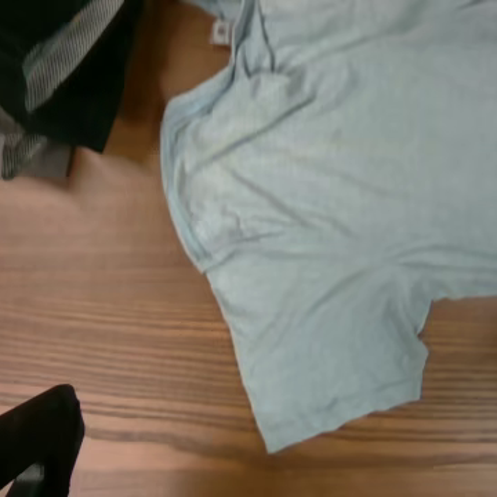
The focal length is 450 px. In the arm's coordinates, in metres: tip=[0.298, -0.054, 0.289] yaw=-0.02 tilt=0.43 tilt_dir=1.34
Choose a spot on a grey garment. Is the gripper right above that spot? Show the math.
Grey garment: at (434, 149)
Spot straight below the gripper: (267, 274)
Gap right in the image: about 0.150 m
Gap up in the image: about 0.114 m
Image right, in the arm's axes = (cos(yaw), sin(yaw)) = (cos(-0.02), sin(-0.02)) = (1.000, -0.020)
Image up, in the arm's axes = (-sin(yaw), cos(yaw)) = (0.020, 1.000)
Move = gap right * image right + gap up * image up = 0.150 * (1.000, -0.020) + 0.114 * (0.020, 1.000) = (0.152, 0.111) m
Goal = tip + move = (0.298, -0.054) + (0.152, 0.111) = (0.450, 0.057) m
Length of the move = sqrt(0.152^2 + 0.111^2) = 0.188 m
Lined up (within 0.02 m)? 0.188 >= 0.02, so no
